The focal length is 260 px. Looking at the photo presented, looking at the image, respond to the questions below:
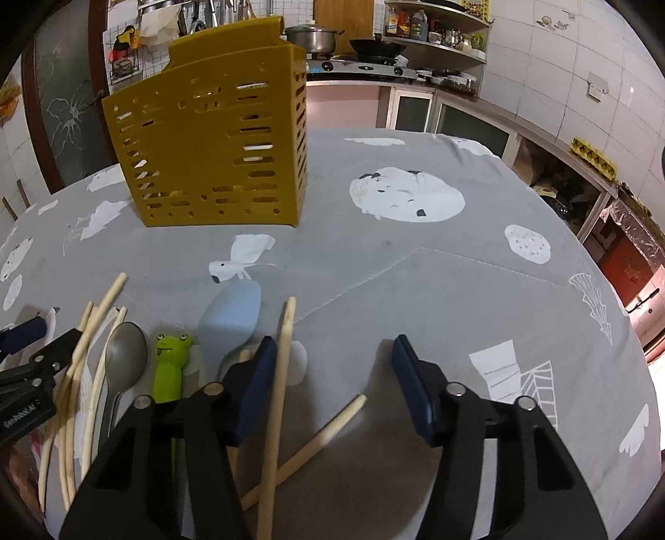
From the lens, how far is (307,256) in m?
0.17

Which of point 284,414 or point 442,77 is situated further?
point 442,77

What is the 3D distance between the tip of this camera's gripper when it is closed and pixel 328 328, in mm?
9

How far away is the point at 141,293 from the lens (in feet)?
0.46

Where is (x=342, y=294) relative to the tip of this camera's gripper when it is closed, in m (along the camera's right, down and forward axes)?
(0.004, -0.024, 0.019)

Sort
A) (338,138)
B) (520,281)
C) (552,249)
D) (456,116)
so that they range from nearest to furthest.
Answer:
(520,281) → (552,249) → (338,138) → (456,116)

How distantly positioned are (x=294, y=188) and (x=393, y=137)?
0.23 metres

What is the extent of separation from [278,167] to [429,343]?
142 millimetres

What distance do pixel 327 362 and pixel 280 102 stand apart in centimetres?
14.6

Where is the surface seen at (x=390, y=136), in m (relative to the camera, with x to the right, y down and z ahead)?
(0.083, -0.197, 0.327)

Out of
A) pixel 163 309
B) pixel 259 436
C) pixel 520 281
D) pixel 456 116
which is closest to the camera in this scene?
pixel 259 436

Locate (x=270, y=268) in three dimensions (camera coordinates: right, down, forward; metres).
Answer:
(-0.040, -0.002, 0.158)

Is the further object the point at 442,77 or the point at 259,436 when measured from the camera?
the point at 442,77

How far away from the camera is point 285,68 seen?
107mm

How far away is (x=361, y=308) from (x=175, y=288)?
120mm

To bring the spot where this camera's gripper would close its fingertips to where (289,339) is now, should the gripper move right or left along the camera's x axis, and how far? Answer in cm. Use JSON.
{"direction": "left", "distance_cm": 2.3}

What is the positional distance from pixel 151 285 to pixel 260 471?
5.43 inches

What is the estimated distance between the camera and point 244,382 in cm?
8.0

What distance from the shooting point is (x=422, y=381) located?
0.270 feet

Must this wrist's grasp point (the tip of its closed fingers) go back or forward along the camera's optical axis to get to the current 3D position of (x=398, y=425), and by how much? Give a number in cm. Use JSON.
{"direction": "back", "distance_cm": 2.9}

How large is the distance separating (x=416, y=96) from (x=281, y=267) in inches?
55.51

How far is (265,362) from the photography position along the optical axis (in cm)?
9.8

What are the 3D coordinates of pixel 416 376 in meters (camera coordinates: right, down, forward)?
(0.031, 0.039, 0.086)

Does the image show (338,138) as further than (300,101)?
Yes

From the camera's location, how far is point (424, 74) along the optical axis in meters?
1.35

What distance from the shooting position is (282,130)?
0.451 ft

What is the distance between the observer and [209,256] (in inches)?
6.52
